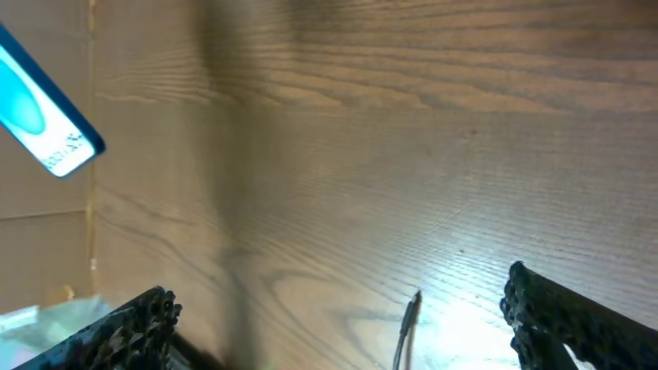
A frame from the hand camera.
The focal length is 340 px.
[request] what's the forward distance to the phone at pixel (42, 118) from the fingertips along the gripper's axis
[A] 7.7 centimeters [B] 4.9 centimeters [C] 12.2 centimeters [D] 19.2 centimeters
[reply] [C] 12.2 centimeters
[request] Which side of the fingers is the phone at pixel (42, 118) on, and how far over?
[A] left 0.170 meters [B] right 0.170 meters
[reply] [A] left 0.170 meters
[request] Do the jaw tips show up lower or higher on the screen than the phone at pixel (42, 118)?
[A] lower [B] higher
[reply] [A] lower
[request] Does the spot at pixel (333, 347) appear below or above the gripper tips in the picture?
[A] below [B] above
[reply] [A] below
